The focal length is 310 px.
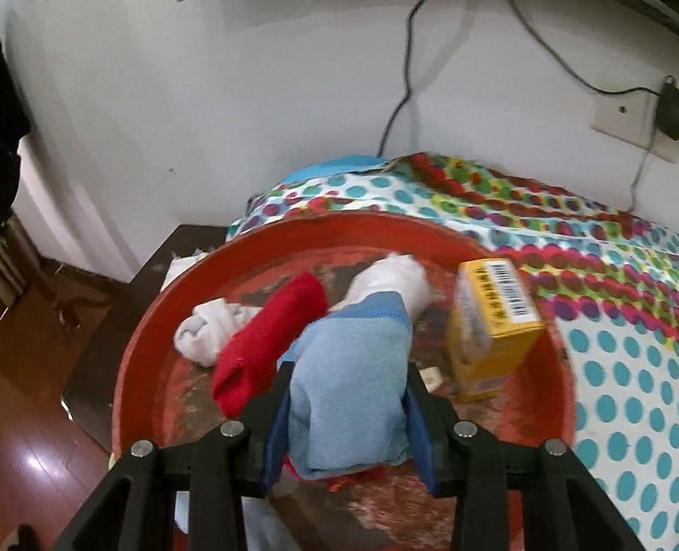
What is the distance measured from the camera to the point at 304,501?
154mm

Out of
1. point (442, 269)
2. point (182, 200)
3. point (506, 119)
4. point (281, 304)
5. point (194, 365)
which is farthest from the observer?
point (182, 200)

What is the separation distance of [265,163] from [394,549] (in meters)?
0.536

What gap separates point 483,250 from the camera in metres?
0.240

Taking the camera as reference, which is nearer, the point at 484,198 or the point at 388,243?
the point at 388,243

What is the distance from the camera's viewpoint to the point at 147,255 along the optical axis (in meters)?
0.865

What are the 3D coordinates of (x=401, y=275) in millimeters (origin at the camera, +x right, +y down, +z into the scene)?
(44, 0, 217)

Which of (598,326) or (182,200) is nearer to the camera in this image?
(598,326)

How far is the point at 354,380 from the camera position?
0.090 metres

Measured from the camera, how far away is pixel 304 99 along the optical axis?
0.393 metres

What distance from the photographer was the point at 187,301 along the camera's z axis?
0.259 meters

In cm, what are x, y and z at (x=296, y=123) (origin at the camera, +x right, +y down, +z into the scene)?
(-6.6, -23.0, 42.5)

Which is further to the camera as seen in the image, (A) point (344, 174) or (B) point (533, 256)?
(A) point (344, 174)

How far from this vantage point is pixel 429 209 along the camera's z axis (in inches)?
13.33

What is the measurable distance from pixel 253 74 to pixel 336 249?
31.0 cm

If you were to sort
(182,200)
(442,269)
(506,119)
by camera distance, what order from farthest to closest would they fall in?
(182,200) > (506,119) > (442,269)

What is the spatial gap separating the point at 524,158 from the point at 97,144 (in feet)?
3.072

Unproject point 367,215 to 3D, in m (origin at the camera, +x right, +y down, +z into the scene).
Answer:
(0.026, -0.057, 0.291)

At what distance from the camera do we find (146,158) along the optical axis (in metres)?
0.564

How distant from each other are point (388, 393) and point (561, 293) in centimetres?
25.2

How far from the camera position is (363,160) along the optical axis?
1.222 feet

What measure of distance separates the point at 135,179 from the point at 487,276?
79.0cm
